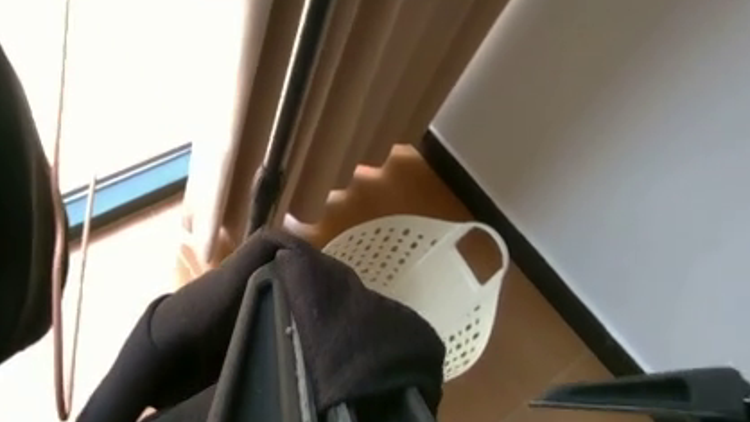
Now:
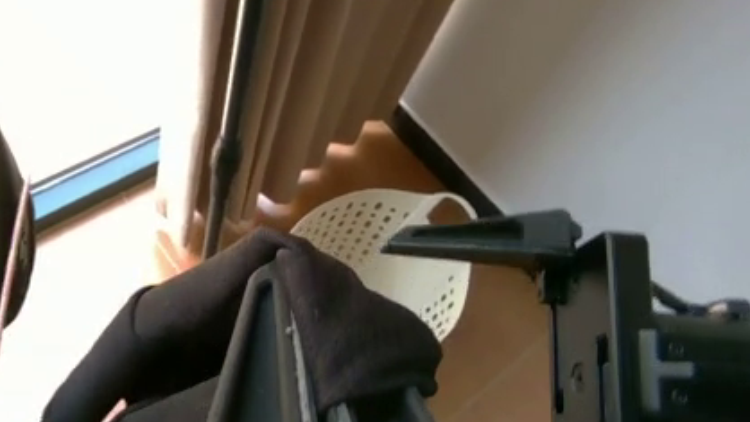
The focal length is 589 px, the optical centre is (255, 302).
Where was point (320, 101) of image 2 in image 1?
[352, 126]
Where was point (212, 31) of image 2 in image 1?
[252, 56]
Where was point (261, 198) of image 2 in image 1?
[287, 217]
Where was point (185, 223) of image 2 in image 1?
[210, 239]
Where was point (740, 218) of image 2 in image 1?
out of view
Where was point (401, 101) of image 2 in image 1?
[430, 126]
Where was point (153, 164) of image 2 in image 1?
[182, 179]
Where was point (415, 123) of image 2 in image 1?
[444, 148]
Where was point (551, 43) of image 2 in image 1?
[587, 77]
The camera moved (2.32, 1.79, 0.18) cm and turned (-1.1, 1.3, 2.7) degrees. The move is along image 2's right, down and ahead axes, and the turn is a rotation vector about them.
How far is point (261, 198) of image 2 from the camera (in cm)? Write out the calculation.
In image 1: (287, 217)
Lens distortion: small
Corrected for the turn = (287, 217) rotated by (1.1, -1.3, -2.7) degrees = (269, 204)
Disparity in x = 269 - 261 = 8 px, too small to triangulate
Estimated depth ≈ 168.5 cm
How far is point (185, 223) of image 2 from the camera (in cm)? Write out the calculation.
In image 1: (210, 239)
Lens distortion: small
Corrected for the turn = (210, 239) rotated by (1.1, -1.3, -2.7) degrees = (193, 230)
Disparity in x = 193 - 185 = 8 px, too small to triangulate
Estimated depth ≈ 146.9 cm
